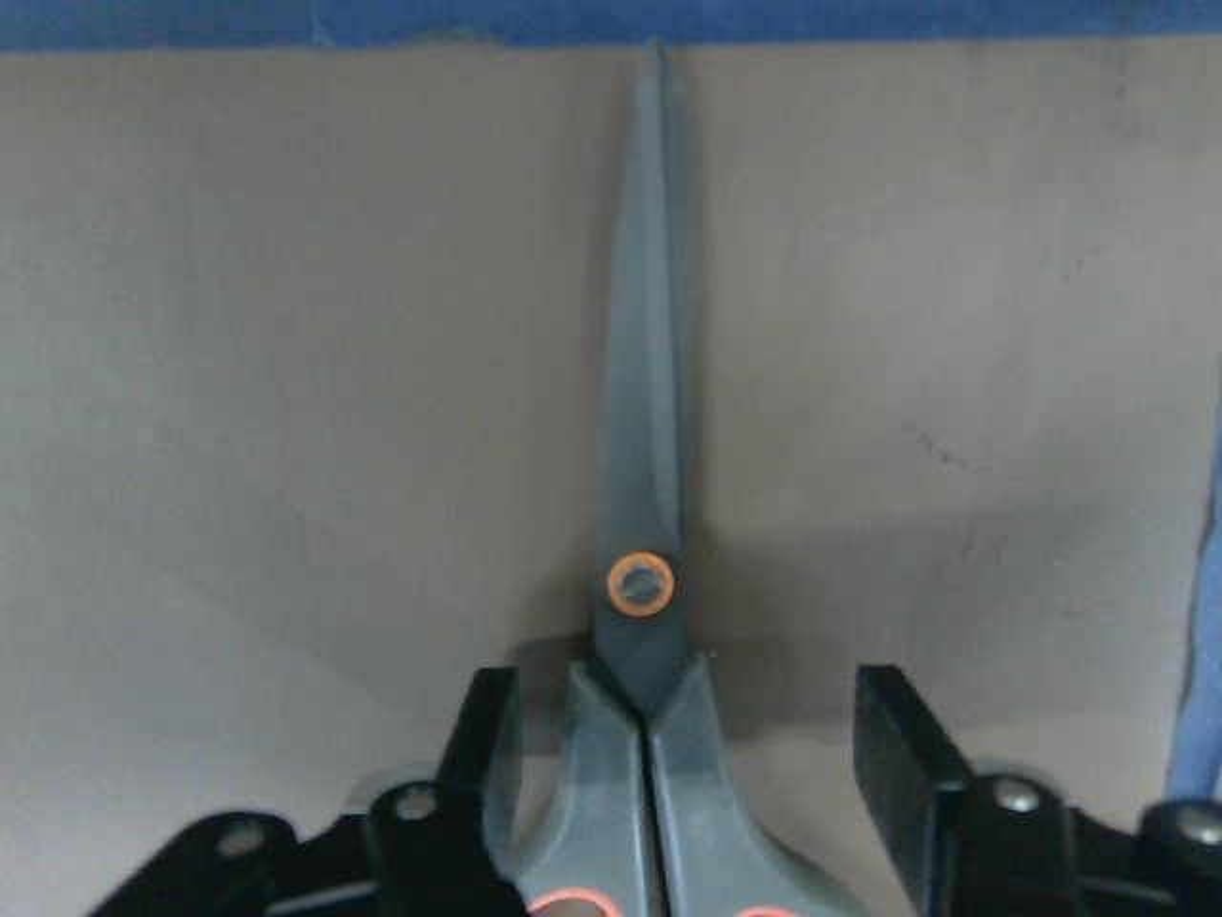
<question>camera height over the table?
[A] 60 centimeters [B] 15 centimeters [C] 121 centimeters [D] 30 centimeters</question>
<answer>B</answer>
